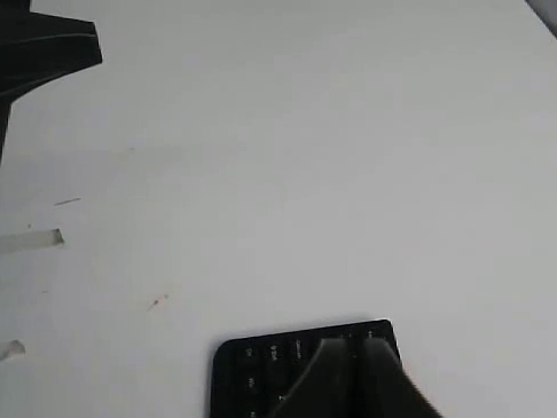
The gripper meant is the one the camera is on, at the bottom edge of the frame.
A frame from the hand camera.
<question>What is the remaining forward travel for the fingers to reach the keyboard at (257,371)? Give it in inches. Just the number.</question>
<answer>10.5</answer>
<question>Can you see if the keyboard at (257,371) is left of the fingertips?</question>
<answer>yes</answer>
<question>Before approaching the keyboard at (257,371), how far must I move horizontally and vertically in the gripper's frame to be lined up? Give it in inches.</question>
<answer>2.6 left, then 6.3 down</answer>
